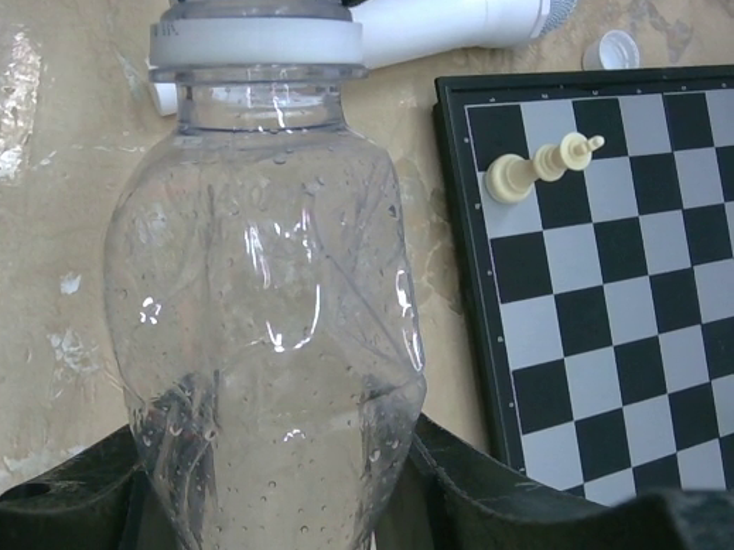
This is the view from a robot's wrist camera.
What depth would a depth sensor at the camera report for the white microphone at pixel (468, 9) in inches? 10.9 in
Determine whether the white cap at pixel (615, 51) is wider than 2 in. no
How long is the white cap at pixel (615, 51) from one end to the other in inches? 1.3 in
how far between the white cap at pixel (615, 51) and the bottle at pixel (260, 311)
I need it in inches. 14.5 in
